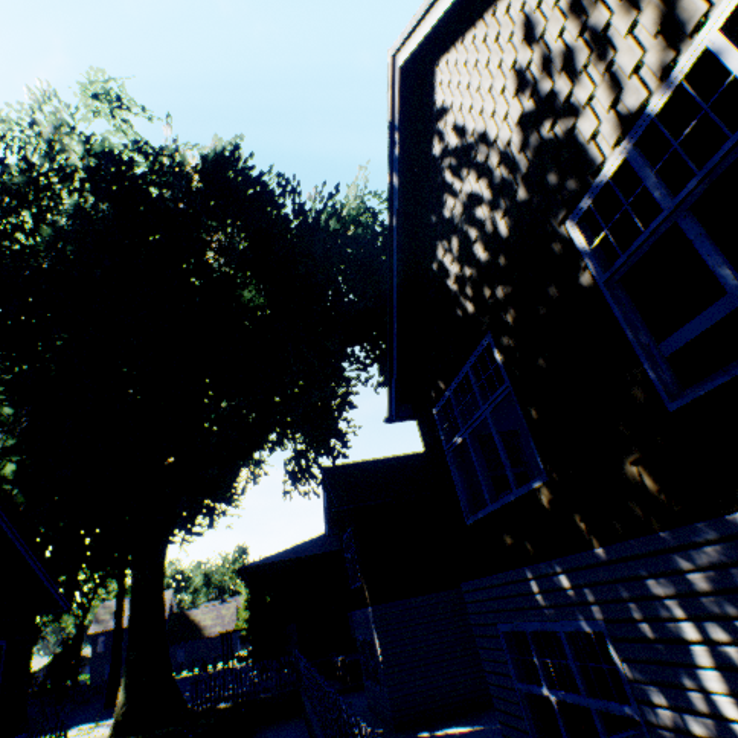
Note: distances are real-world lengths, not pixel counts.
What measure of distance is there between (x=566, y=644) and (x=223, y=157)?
2528 centimetres

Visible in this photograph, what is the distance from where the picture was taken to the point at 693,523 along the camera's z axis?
4.18 meters

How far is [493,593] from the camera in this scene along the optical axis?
7984 mm

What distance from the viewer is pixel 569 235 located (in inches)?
198

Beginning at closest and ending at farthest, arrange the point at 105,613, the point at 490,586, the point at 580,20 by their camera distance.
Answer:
1. the point at 580,20
2. the point at 490,586
3. the point at 105,613

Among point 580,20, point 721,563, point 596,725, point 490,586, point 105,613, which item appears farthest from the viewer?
point 105,613

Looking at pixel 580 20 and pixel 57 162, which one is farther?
pixel 57 162

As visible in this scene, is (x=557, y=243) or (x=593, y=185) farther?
(x=557, y=243)

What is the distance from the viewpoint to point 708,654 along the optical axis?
426cm

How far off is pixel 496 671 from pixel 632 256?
22.7 feet

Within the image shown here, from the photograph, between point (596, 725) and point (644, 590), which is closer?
point (644, 590)

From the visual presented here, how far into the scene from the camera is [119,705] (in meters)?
20.4

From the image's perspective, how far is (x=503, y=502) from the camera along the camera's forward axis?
7190 millimetres

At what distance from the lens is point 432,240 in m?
8.40

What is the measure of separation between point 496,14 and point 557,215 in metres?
2.72

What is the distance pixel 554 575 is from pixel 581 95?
5.31 meters

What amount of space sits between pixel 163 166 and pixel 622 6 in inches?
986

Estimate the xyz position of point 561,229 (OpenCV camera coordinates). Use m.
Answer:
(1.99, -1.48, 5.12)

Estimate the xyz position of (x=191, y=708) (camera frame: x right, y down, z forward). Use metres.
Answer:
(-7.91, 14.78, 22.36)

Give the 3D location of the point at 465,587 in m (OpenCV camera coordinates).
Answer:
(1.65, 3.76, 9.04)

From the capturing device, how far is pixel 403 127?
816 cm

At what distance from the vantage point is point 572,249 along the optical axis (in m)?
5.01

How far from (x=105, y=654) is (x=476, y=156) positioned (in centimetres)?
8877
